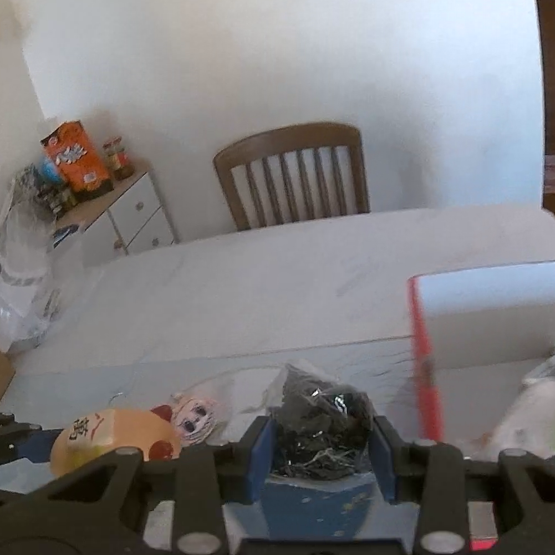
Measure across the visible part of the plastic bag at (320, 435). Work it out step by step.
Real size ≈ 3.8 cm
Edges: (317, 479), (325, 375)
Size in pixels = √((325 - 317)² + (479 - 375)²) = 104 px
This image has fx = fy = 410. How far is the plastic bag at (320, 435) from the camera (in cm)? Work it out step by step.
Distance = focal length · real size / size in pixels = 410 · 3.8 / 104 = 15.0 cm
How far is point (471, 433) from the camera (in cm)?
31.9
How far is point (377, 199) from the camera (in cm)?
129.1
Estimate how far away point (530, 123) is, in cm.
106.3
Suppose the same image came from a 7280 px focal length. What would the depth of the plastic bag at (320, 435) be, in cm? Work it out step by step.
Distance = focal length · real size / size in pixels = 7280 · 3.8 / 104 = 266.0 cm
